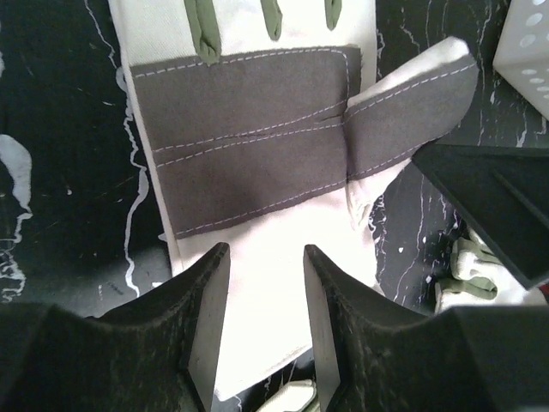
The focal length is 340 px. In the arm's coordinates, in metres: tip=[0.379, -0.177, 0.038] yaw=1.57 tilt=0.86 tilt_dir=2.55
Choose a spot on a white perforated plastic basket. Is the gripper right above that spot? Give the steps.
White perforated plastic basket: at (521, 60)
Where the gripper would land: (246, 241)
Error right in the picture ≈ 0.211 m
Error up in the picture ≈ 0.105 m
Picture right, in the arm's axes = (cos(yaw), sin(yaw)) = (cos(1.57), sin(1.57)) = (0.001, 1.000)
Picture up, in the arm's axes = (-sin(yaw), cos(yaw)) = (-1.000, 0.001)
Move = error right * picture right + error up * picture up = 0.211 * (0.001, 1.000) + 0.105 * (-1.000, 0.001) = (-0.105, 0.211) m
Goal = tip + move = (0.379, -0.177) + (-0.105, 0.211) = (0.274, 0.034) m
Length of the move = sqrt((-0.105)^2 + 0.211^2) = 0.236 m
Lined up (within 0.02 m)? 0.236 >= 0.02, so no
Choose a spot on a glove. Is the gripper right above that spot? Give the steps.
Glove: at (256, 145)
Where the gripper would land: (246, 241)
Error right in the picture ≈ 0.006 m
Error up in the picture ≈ 0.046 m
Picture right, in the arm's axes = (cos(yaw), sin(yaw)) = (cos(1.57), sin(1.57)) = (0.001, 1.000)
Picture up, in the arm's axes = (-sin(yaw), cos(yaw)) = (-1.000, 0.001)
Move = error right * picture right + error up * picture up = 0.006 * (0.001, 1.000) + 0.046 * (-1.000, 0.001) = (-0.046, 0.006) m
Goal = tip + move = (0.379, -0.177) + (-0.046, 0.006) = (0.333, -0.171) m
Length of the move = sqrt((-0.046)^2 + 0.006^2) = 0.046 m
Lined up (within 0.02 m)? 0.046 >= 0.02, so no
